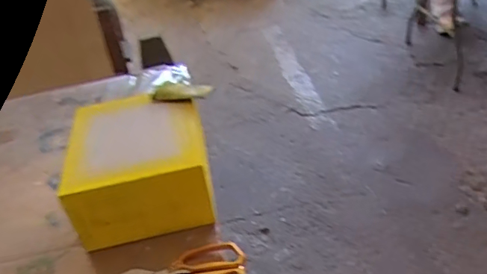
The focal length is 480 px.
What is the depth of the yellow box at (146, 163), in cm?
83.3
